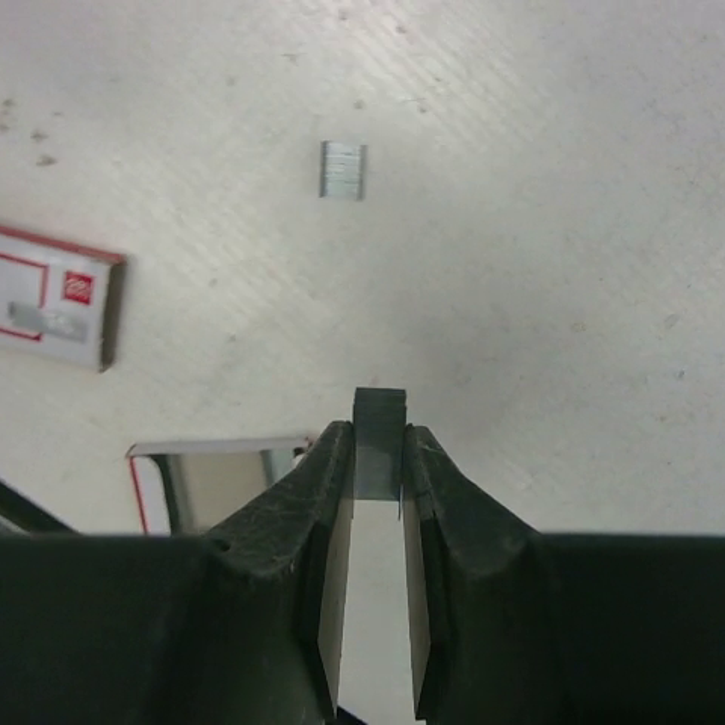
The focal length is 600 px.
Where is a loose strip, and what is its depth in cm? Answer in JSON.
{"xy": [343, 169], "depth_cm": 19.1}
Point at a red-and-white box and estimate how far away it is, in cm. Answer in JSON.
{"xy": [15, 287], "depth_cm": 19.1}
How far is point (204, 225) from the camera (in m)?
0.20
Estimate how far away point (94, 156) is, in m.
0.19
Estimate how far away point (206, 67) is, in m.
0.18
